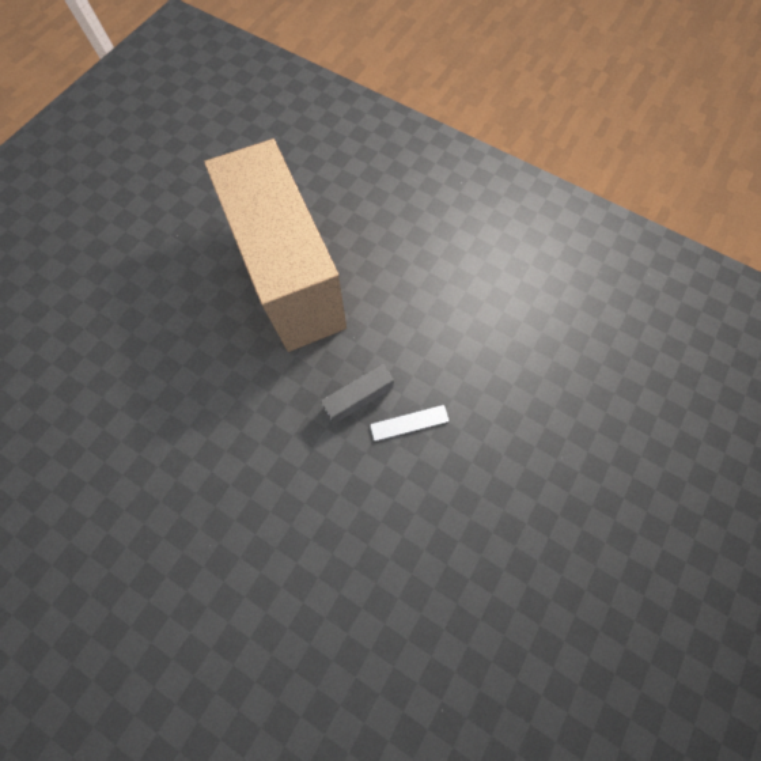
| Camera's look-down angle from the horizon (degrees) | 72 |
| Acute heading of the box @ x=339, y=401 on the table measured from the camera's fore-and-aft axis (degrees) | 56 |
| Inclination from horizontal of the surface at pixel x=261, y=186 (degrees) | 0 |
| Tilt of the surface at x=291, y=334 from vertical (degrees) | 0 |
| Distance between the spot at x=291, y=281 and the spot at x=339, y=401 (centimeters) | 13 |
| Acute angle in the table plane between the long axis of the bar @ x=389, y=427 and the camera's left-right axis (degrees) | 15 |
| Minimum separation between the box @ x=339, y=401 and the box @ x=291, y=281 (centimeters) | 7 |
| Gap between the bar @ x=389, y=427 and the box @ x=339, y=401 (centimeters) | 2 |
